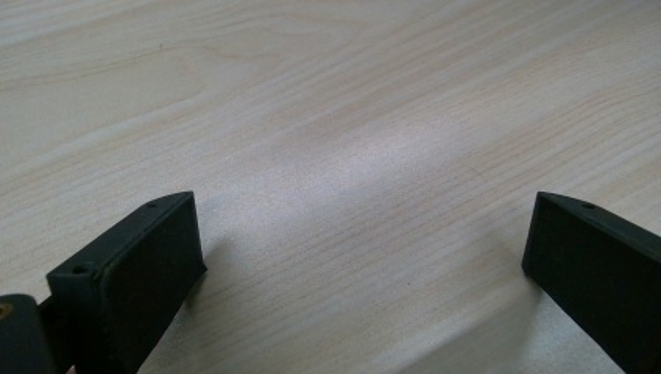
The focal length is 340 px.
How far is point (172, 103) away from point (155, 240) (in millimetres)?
75

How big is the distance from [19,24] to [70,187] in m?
0.09

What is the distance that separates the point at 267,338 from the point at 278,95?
0.275 feet

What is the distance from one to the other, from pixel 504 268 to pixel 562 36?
0.350 feet

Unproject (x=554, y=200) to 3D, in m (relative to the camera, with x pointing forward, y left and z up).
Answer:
(0.078, -0.052, -0.003)

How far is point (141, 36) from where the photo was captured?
0.14 meters

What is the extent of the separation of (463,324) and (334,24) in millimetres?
124

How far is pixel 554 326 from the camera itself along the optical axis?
0.306 feet

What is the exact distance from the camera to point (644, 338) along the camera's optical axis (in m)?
0.06

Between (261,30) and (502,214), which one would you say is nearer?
(502,214)

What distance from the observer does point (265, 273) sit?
10.0cm

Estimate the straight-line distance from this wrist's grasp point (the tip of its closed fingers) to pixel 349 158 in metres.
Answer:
0.02

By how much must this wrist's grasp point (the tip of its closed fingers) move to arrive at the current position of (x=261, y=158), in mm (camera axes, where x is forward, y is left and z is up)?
(3, 33, 17)

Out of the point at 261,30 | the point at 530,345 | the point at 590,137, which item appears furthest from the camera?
the point at 261,30

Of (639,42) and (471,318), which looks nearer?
(471,318)

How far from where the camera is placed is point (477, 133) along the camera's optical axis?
12.0cm

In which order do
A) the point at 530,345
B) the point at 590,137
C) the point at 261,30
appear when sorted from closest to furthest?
the point at 530,345 < the point at 590,137 < the point at 261,30

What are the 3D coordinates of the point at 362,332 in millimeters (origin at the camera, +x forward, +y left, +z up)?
(93, -9, -40)

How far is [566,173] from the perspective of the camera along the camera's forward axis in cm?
11.3

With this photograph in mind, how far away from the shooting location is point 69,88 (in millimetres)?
129

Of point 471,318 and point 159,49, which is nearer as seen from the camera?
point 471,318

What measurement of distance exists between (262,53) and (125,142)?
62mm

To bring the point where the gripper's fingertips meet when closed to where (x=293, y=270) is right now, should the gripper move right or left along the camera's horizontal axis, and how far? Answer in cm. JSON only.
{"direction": "left", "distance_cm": 2.0}

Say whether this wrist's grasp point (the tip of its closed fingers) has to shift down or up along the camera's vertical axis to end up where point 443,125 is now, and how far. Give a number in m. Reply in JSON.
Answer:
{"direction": "up", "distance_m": 0.030}

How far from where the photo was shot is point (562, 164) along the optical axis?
115 millimetres

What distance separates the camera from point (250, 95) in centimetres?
12.7

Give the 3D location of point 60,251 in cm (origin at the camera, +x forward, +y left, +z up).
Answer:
(10.3, 8.3, -2.0)
